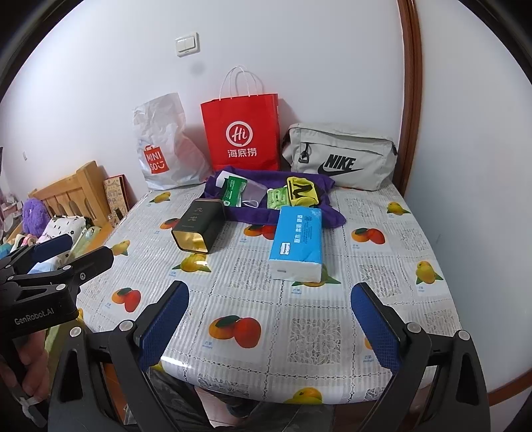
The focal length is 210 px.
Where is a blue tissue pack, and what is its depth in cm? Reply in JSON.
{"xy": [296, 248], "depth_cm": 34.3}
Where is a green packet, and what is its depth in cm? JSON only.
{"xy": [278, 197], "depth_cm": 50.8}
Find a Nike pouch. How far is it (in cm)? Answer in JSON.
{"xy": [357, 159], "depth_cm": 55.3}
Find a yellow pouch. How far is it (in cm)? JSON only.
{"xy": [302, 191], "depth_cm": 50.2}
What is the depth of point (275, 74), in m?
0.556
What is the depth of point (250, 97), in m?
0.516
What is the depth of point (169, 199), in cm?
61.3
